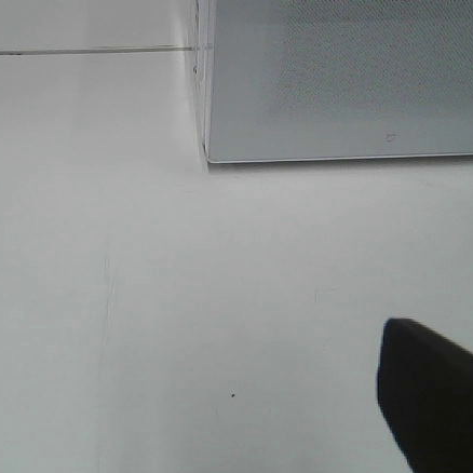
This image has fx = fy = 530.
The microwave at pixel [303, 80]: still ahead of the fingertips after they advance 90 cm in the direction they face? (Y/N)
N.

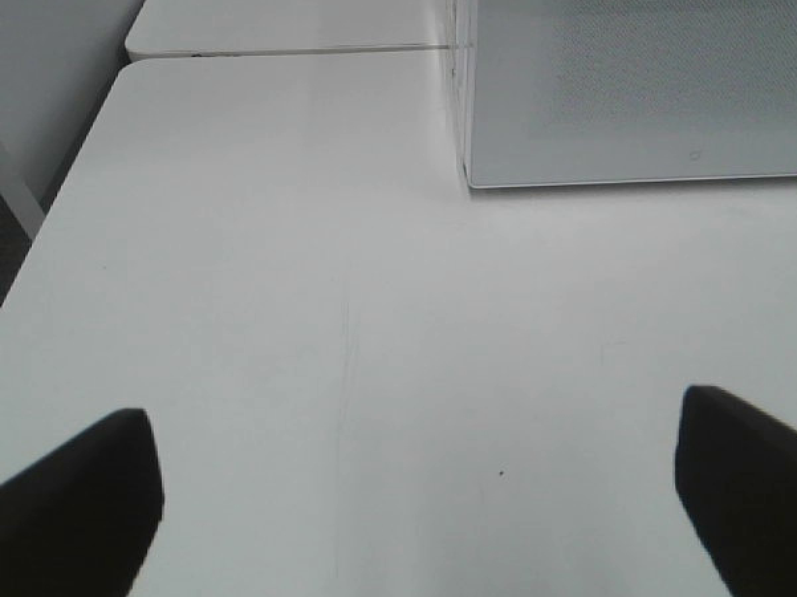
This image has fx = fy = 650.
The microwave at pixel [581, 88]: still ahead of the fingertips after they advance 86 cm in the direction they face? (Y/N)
N.

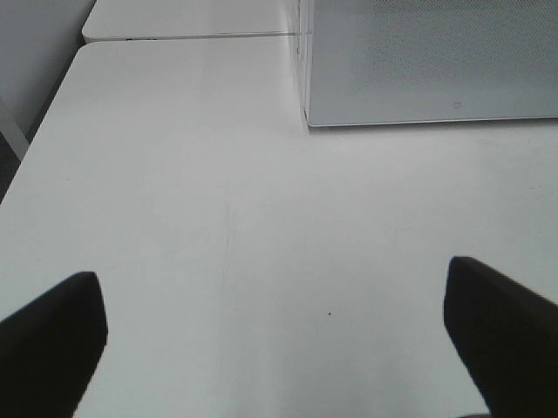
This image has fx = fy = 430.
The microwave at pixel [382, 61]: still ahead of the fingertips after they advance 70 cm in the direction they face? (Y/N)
N.

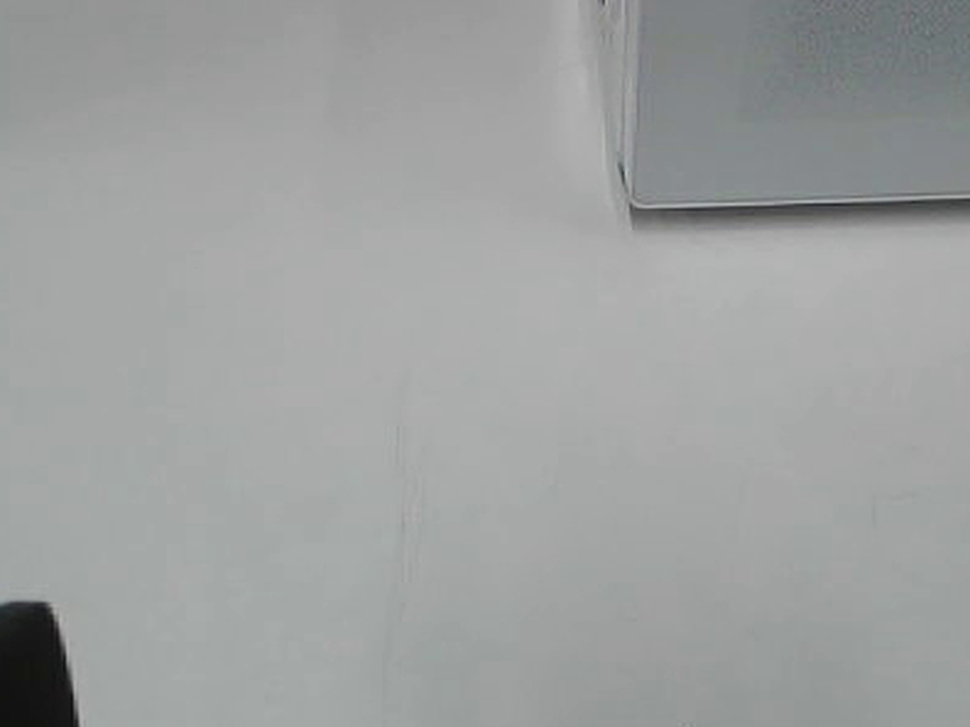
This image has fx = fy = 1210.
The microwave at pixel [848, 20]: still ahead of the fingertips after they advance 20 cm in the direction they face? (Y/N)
Y.

